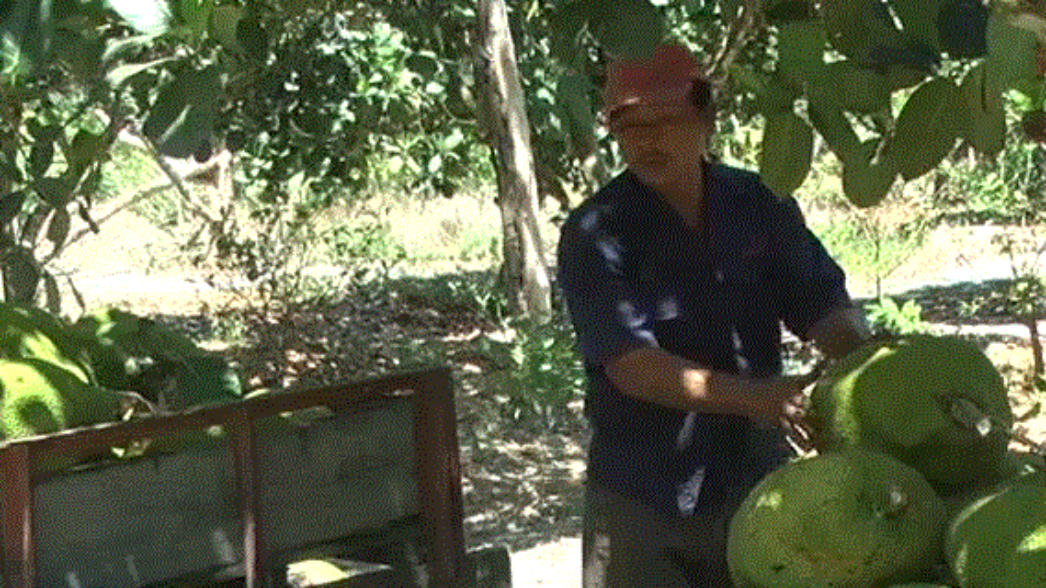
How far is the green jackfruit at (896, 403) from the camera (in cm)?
319.9
